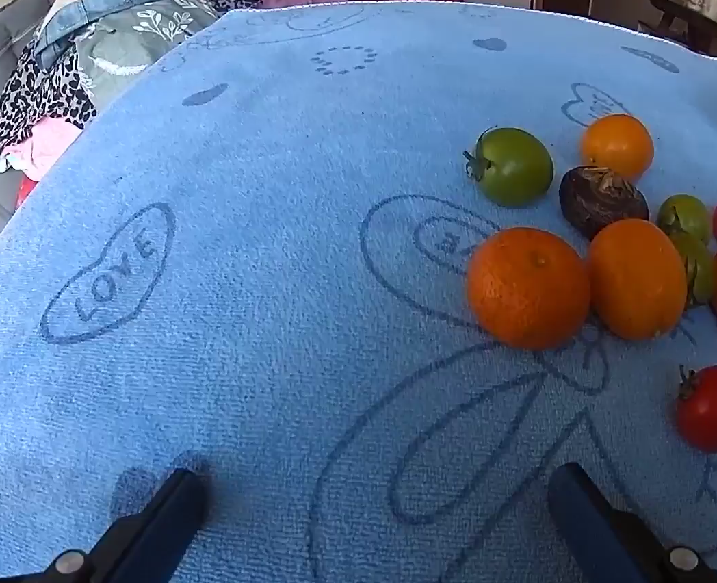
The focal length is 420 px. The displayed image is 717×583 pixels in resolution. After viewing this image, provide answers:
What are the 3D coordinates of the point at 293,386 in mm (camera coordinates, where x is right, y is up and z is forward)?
(-20, -28, 122)

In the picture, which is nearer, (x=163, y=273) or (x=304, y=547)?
(x=304, y=547)

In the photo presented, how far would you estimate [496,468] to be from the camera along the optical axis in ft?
0.339

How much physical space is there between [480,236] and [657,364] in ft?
0.273

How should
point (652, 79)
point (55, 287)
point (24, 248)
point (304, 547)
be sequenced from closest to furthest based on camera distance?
point (304, 547)
point (55, 287)
point (24, 248)
point (652, 79)

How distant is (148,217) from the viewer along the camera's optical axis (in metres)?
0.183

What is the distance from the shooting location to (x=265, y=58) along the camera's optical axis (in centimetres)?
31.0

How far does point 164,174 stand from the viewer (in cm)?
20.5

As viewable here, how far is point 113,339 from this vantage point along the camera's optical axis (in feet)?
0.457

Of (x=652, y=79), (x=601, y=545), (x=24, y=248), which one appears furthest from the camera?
(x=652, y=79)

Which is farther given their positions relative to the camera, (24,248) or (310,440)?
(24,248)

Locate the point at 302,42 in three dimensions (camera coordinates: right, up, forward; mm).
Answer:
(-51, 227, 330)

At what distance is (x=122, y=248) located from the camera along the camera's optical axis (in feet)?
0.560

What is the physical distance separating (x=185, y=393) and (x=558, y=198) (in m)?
0.172

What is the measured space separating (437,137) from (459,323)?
0.382 feet

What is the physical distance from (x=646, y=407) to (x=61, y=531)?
194 mm

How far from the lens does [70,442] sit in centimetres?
11.2

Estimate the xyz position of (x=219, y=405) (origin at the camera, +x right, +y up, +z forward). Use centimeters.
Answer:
(-4.2, -3.3, 11.9)

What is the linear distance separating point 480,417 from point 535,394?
20 mm

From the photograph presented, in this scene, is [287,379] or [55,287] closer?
[287,379]

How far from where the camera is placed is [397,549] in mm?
90

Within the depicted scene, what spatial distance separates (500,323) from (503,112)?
0.549 ft

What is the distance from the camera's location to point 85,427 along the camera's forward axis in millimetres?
116
